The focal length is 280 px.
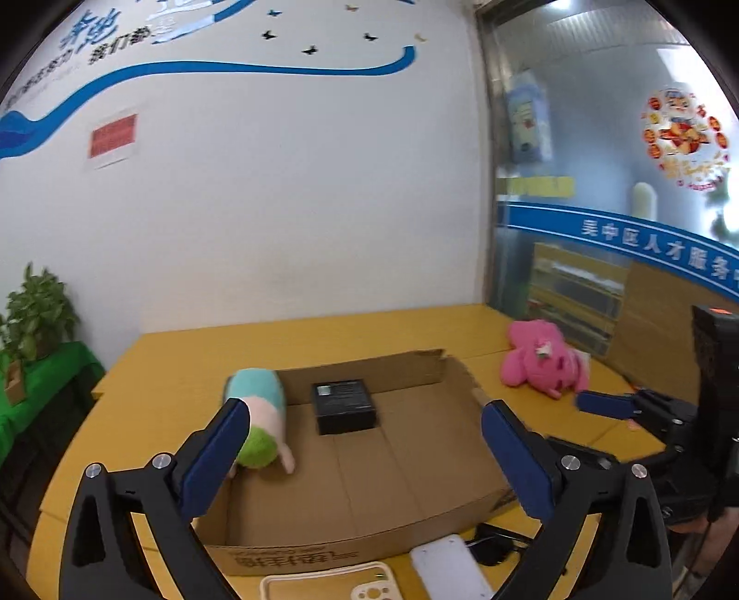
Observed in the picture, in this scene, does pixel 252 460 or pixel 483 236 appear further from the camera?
pixel 483 236

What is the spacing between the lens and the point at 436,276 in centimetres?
107.8

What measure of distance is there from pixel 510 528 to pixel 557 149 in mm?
1087

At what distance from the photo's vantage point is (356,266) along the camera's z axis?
0.97 meters

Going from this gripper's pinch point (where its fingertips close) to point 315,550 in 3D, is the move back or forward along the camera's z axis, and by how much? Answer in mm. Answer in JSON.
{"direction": "forward", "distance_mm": 71}

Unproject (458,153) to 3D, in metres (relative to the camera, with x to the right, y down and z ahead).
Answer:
(0.358, -0.634, 0.919)

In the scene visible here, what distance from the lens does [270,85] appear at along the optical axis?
2.157 ft

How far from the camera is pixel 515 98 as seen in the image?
0.77 m

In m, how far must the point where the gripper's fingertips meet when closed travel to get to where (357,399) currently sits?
0.37

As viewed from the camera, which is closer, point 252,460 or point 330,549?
point 330,549

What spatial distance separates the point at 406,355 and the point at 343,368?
0.13 metres

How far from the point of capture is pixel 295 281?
931 millimetres

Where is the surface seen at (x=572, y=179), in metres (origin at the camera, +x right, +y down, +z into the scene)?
(0.689, -0.465, 0.675)

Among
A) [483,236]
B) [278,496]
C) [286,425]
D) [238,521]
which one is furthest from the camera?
[483,236]

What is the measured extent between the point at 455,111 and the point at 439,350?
3.072 ft

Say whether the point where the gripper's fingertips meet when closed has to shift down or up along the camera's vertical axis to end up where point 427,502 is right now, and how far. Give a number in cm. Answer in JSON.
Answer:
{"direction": "down", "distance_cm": 21.5}

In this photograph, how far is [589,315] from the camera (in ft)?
2.33

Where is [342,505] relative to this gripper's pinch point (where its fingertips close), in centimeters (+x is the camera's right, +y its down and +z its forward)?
(-3.0, 21.4, 18.9)

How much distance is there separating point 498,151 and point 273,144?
2.863 ft

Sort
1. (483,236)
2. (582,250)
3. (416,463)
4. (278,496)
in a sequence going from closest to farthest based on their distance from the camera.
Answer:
(278,496)
(416,463)
(582,250)
(483,236)

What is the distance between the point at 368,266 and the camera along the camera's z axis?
98.5 centimetres

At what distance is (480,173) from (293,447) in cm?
113.0

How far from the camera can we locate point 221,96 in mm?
624

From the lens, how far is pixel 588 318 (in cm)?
71.7

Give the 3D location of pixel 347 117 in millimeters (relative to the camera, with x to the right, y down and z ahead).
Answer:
(-59, -670, 773)

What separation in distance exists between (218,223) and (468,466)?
3.020ft

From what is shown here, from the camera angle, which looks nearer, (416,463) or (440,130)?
(416,463)
